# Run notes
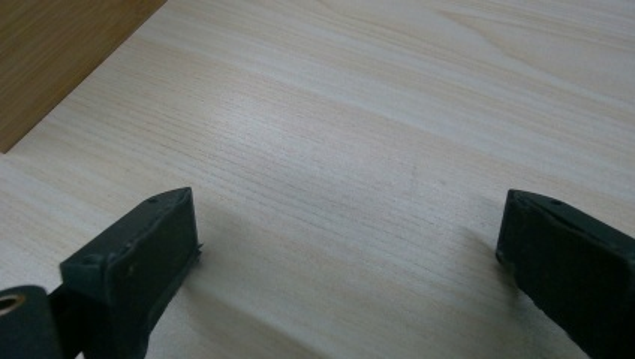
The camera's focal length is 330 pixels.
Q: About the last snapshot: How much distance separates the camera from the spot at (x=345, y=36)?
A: 14.6 centimeters
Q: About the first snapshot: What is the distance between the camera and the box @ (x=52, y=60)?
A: 11.9 centimeters
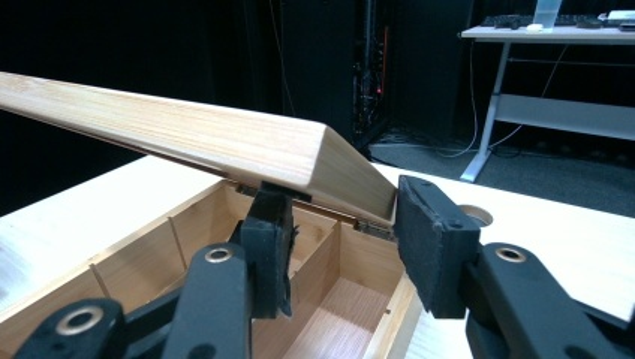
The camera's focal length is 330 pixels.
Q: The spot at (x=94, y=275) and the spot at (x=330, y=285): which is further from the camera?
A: the spot at (x=330, y=285)
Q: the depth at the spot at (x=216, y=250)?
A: 7.0 centimeters
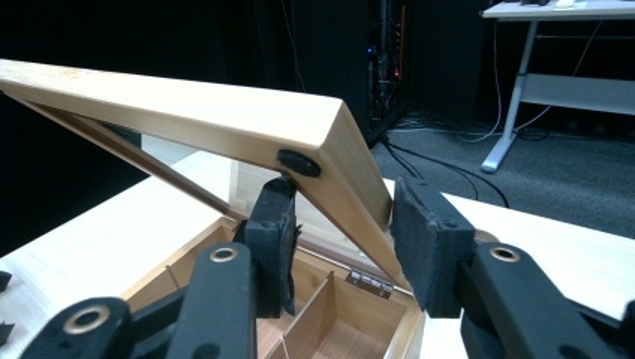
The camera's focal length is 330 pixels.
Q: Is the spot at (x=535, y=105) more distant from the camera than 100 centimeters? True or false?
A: true
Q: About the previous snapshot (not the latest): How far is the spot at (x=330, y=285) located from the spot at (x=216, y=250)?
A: 24.8 centimeters
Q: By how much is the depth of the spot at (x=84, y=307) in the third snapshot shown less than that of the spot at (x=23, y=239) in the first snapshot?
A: 4.7 centimeters
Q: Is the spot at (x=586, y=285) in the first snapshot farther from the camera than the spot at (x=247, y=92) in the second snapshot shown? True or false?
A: false
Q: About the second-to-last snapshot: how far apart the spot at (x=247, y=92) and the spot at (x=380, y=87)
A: 98.9 centimeters
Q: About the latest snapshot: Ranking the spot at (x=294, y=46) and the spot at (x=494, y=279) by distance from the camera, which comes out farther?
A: the spot at (x=294, y=46)
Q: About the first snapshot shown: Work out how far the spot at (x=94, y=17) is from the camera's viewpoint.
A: 12.8 centimeters
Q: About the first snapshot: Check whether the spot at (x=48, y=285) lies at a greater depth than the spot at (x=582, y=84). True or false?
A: false
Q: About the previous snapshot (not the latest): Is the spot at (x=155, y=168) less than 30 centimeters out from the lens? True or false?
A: false
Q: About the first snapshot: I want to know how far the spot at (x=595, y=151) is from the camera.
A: 11.9 centimeters
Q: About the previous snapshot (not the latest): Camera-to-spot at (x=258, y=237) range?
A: 7.0 centimeters
